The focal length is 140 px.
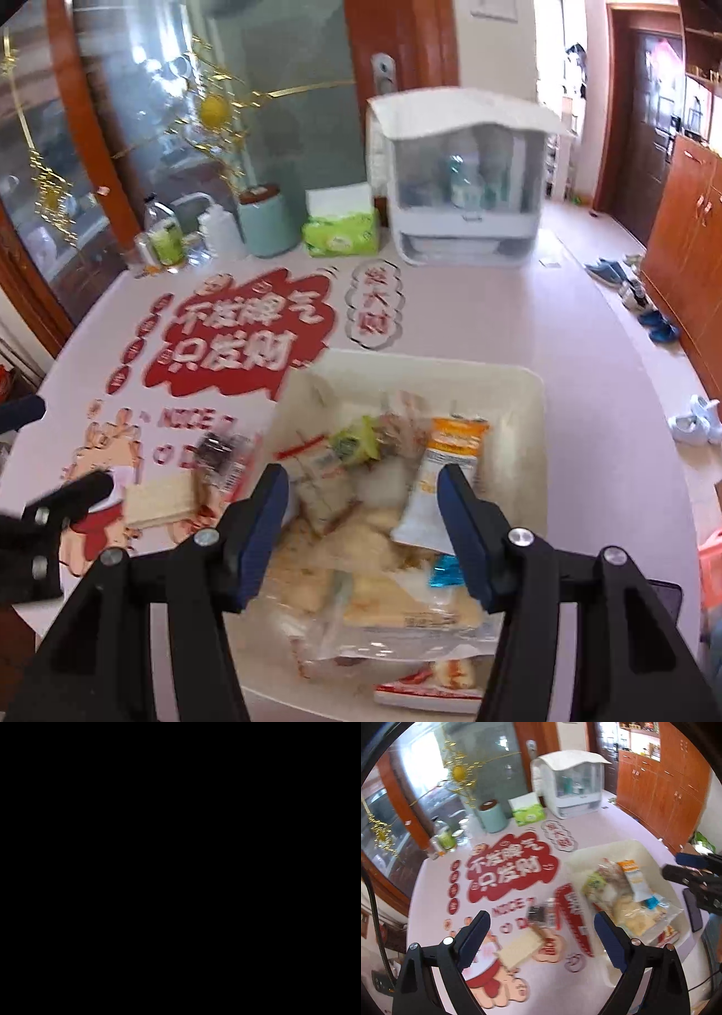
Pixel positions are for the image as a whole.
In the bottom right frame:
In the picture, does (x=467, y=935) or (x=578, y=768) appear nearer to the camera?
(x=467, y=935)

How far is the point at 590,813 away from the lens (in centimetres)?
58.1

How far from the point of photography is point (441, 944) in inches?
2.37

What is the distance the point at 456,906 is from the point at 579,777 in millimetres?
659

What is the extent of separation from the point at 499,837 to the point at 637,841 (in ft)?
1.723

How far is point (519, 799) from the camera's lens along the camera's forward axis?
55.2 centimetres

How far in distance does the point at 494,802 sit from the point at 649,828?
198.7cm

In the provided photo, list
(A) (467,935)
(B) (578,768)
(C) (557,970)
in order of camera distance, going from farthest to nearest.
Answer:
(B) (578,768) → (C) (557,970) → (A) (467,935)

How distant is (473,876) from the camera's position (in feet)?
1.484

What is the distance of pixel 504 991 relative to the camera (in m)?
0.228

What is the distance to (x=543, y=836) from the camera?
0.520 meters

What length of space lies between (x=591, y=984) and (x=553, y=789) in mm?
613

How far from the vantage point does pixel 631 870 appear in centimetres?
29.0

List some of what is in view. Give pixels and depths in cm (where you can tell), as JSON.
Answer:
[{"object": "white cabinet box", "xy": [571, 785], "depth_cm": 46.1}, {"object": "dark clear-wrapped snack", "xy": [539, 913]}, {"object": "pale wafer pack", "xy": [519, 947], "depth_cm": 28.1}, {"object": "dark phone", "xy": [692, 911]}, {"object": "orange-and-white packet", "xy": [635, 879], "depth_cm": 27.3}, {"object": "green tissue pack", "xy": [528, 812], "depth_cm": 55.0}]

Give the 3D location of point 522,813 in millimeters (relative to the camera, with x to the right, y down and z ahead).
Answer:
(-77, -259, 547)

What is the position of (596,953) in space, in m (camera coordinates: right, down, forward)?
(0.125, 0.175, 0.255)

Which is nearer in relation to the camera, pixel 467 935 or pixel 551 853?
pixel 467 935

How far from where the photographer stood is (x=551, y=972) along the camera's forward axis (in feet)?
0.815
